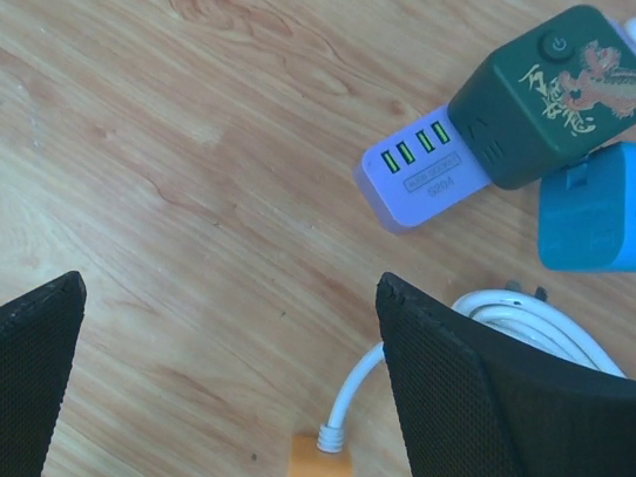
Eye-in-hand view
Input: A lid slides in horizontally and hides the dark green cube plug @ (x=562, y=88) only after hiding the purple power strip. From which side of the image does it enter: left or right?
A) left
B) right
Output: A
Input: If a loop walks image rows from top to bottom, which of the dark green cube plug @ (x=562, y=88) or the blue plug @ (x=603, y=223) does it hit last?
A) the blue plug
B) the dark green cube plug
Output: A
Input: If the dark green cube plug @ (x=562, y=88) and the purple power strip were packed in a box in reverse order from how the photo shows them, which side would the purple power strip be on, right or left?
A) right
B) left
Output: A
